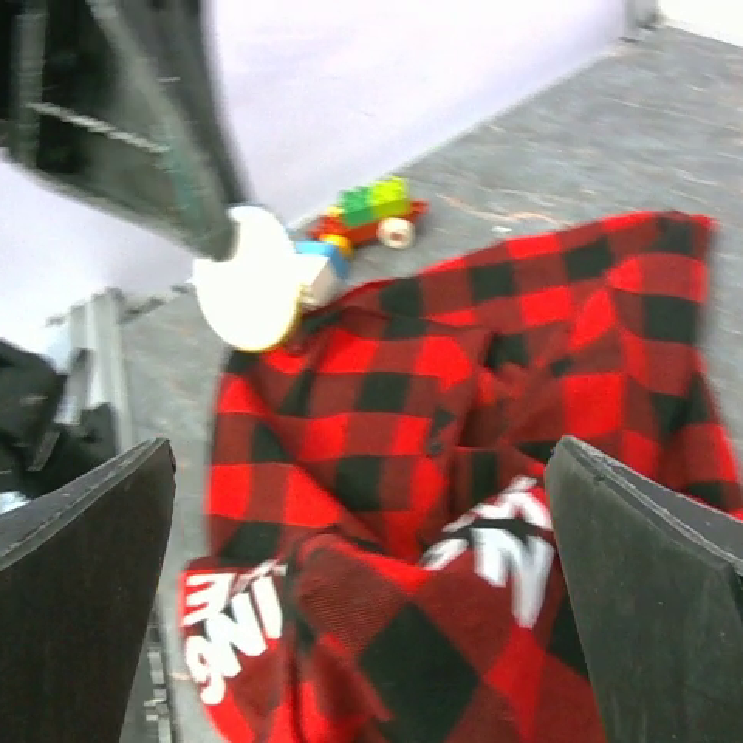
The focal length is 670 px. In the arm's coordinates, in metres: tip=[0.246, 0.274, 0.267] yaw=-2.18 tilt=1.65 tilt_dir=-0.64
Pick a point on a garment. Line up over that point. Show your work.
Garment: at (376, 610)
Spot straight below the gripper: (450, 609)
Error right in the picture ~ -0.020 m
Error up in the picture ~ -0.002 m
Picture right, in the arm's axes = (cos(yaw), sin(yaw)) = (cos(-2.18), sin(-2.18)) = (-0.572, -0.820)
Picture up, in the arm's axes = (-sin(yaw), cos(yaw)) = (0.820, -0.572)
Move = error right * picture right + error up * picture up = -0.020 * (-0.572, -0.820) + (-0.002) * (0.820, -0.572) = (0.010, 0.018) m
New position = tip + move = (0.246, 0.274) + (0.010, 0.018) = (0.256, 0.292) m
Distance to move = sqrt(0.010**2 + 0.018**2) = 0.021 m
Lined up before moving (within 0.02 m)? 0.021 >= 0.02, so no
